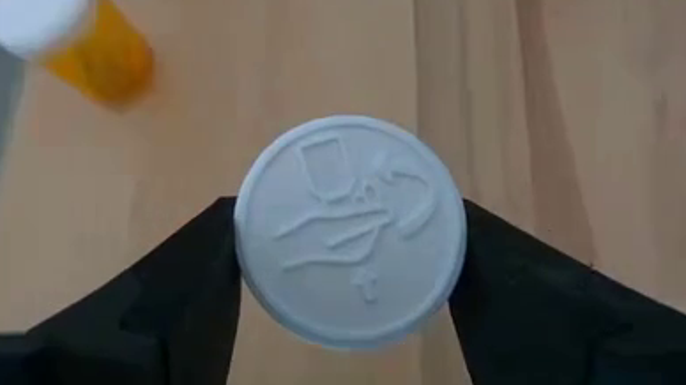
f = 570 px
From the camera, how far is the white cap? Roughly is fine. Tell me briefly.
4in.

